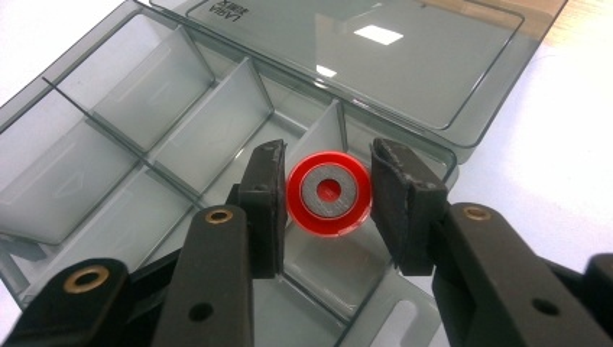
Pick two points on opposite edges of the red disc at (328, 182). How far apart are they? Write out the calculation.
True size ≈ 2.5 cm
Endpoints: (328, 152), (328, 236)
Apparent size = 236 − 152 = 84 px
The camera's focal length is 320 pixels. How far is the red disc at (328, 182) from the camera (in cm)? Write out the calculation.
Distance from the camera = focal length × true size / apparent size = 320 × 2.5 / 84 = 9.5 cm
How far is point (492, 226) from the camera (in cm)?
6.7
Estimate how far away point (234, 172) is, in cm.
16.4
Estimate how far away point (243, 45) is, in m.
0.183
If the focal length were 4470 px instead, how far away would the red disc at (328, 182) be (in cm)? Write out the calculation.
Distance from the camera = focal length × true size / apparent size = 4470 × 2.5 / 84 = 133.0 cm
